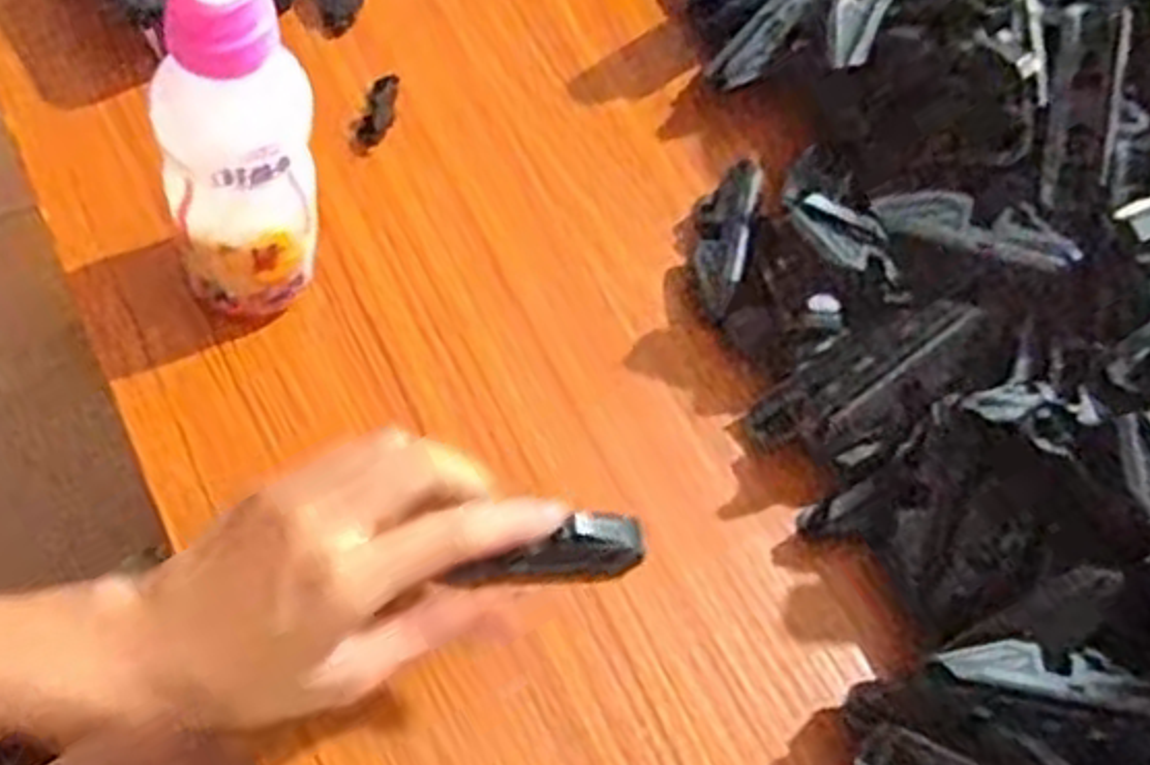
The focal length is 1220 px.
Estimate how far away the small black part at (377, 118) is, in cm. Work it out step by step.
Endpoints: (392, 73), (364, 153)
Actual size ≈ 3.5 cm
Size in the image = √((392 − 364)² + (153 − 73)²) = 85 px
Depth = focal length × actual size / size in the image = 1220 × 3.5 / 85 = 50.2 cm
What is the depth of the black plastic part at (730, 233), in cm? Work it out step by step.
Endpoints: (744, 159), (712, 326)
Actual size ≈ 6.6 cm
Size in the image = √((744 − 712)² + (326 − 159)²) = 170 px
Depth = focal length × actual size / size in the image = 1220 × 6.6 / 170 = 47.4 cm
